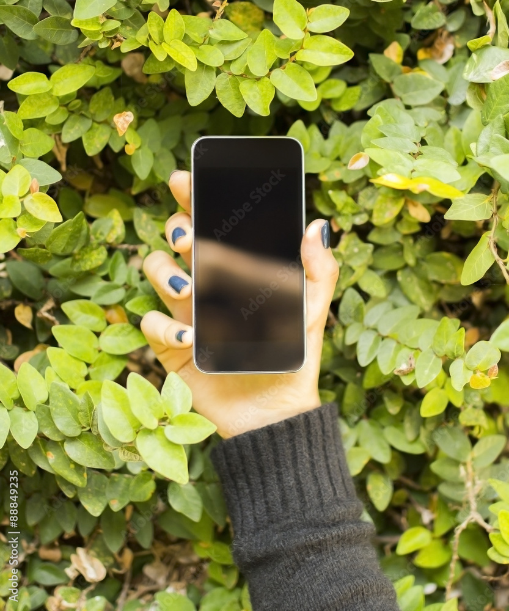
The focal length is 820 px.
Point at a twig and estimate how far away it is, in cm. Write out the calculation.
Position in the image: (468, 520)
Opposite edges: (448, 599), (471, 459)
Size in the image = √((471 - 448)² + (599 - 459)²) = 142 px
Physical size ≈ 9.0 cm
Depth = focal length × physical size / size in the image = 820 × 9.0 / 142 = 52.0 cm
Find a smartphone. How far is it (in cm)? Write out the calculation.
Position in the image: (248, 255)
Opposite edges: (246, 136), (250, 373)
Size in the image = √((250 - 246)² + (373 - 136)²) = 237 px
Physical size ≈ 14.1 cm
Depth = focal length × physical size / size in the image = 820 × 14.1 / 237 = 48.8 cm
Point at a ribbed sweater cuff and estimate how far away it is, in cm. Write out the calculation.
Position in the image: (286, 474)
Opposite edges: (225, 492), (343, 456)
Size in the image = √((343 - 225)² + (492 - 456)²) = 123 px
Physical size ≈ 7.4 cm
Depth = focal length × physical size / size in the image = 820 × 7.4 / 123 = 49.3 cm
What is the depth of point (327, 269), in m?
0.493
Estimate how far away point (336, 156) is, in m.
0.507
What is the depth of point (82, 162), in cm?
52.6
